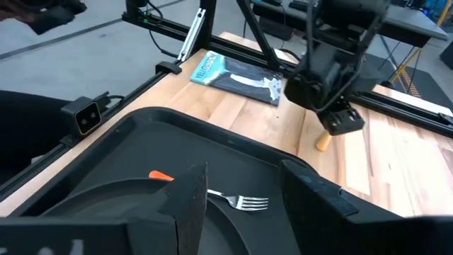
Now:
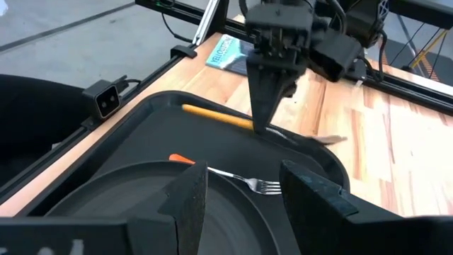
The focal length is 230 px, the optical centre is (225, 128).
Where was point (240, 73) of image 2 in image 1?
[224, 89]
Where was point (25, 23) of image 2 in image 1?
[11, 36]
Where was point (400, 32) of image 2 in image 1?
[381, 47]
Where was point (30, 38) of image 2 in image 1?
[16, 52]
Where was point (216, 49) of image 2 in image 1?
[200, 66]
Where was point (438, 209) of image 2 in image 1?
hidden
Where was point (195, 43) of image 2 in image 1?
[180, 59]
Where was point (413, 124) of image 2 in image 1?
[391, 137]
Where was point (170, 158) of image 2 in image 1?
[151, 175]
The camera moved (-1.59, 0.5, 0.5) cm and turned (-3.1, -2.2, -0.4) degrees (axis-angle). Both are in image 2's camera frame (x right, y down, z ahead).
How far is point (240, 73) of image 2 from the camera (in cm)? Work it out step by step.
In image 1: (224, 89)
Lens distortion: small
Without the rotation = (224, 89) rotated by (3.1, 2.2, 0.4) degrees = (233, 76)
Disparity in x = 233 - 240 = -7 px, too small to triangulate
Depth by eye ≈ 52.3 cm
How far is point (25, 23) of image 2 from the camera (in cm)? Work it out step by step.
In image 1: (11, 36)
Lens distortion: small
Without the rotation = (11, 36) rotated by (3.1, 2.2, 0.4) degrees = (23, 23)
Disparity in x = 23 - 25 = -2 px, too small to triangulate
Depth by eye ≈ 212.5 cm
